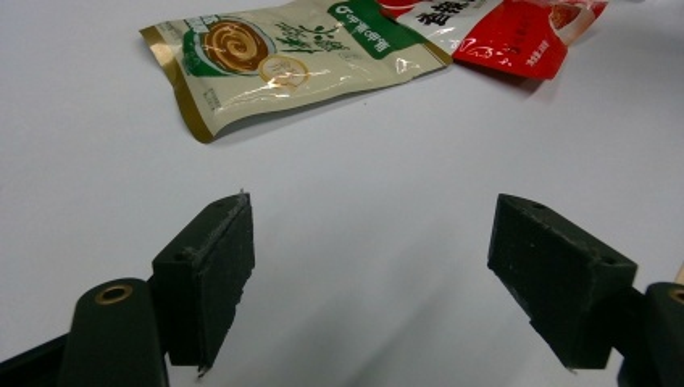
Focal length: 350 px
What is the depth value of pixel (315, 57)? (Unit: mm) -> Approx. 224 millimeters
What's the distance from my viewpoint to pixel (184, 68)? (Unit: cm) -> Approx. 21.0 centimeters
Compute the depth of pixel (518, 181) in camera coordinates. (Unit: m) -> Approx. 0.185 meters
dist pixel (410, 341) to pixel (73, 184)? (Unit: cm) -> Approx. 16.6 centimeters
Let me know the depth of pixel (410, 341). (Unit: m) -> Approx. 0.130 meters
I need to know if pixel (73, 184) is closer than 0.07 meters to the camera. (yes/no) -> No
